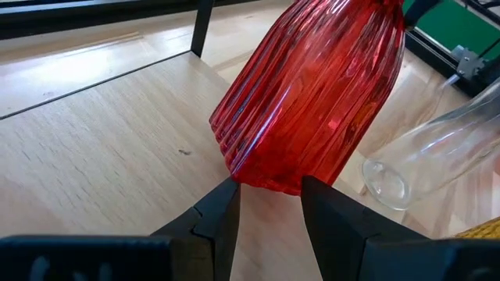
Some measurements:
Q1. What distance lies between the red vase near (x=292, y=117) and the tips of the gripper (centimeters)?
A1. 3.2 cm

